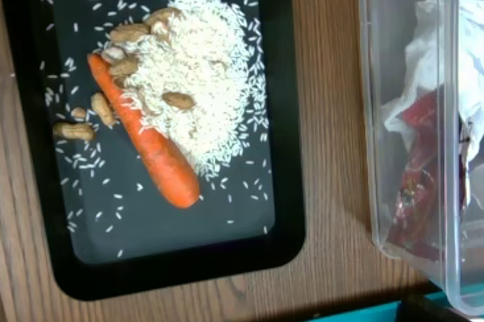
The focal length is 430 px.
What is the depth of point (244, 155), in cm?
34.0
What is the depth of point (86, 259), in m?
0.337
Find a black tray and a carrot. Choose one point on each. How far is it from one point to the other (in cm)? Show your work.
Black tray: at (236, 235), depth ≈ 35.3 cm
Carrot: at (172, 173), depth ≈ 31.1 cm
Offset in the image plane ≈ 7.3 cm
Depth offset = 35.3 - 31.1 = 4.2 cm
Straight-line distance = √(offset in the image plane² + depth offset²) = √(7.3² + 4.2²) = 8.4 cm
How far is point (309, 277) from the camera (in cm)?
37.3
